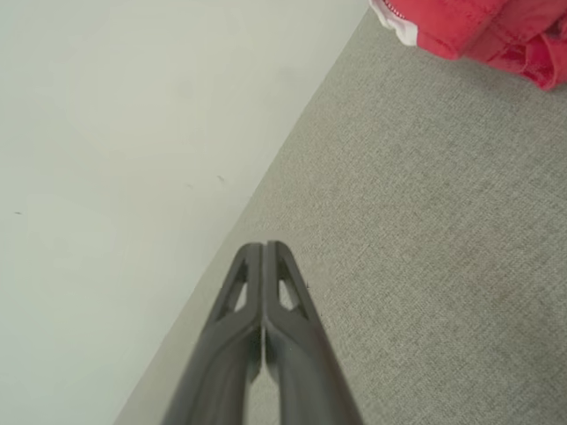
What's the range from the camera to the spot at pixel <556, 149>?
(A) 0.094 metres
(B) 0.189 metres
(B)
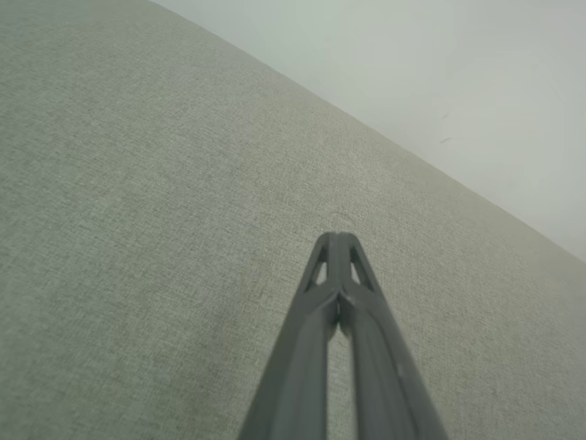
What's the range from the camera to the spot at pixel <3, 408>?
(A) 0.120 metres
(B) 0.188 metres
(A)
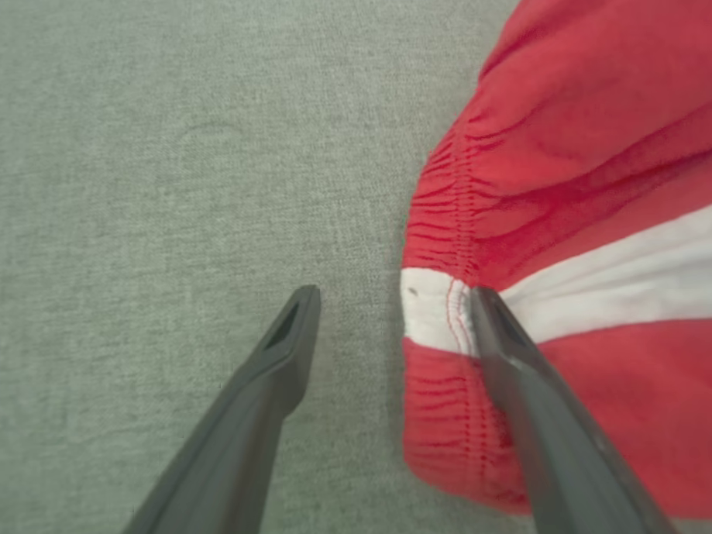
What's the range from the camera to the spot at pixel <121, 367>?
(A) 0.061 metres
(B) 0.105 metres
(B)
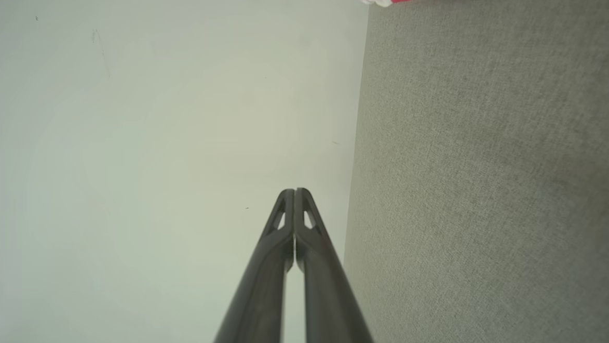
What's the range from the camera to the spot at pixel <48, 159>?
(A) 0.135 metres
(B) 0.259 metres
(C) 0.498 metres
(C)
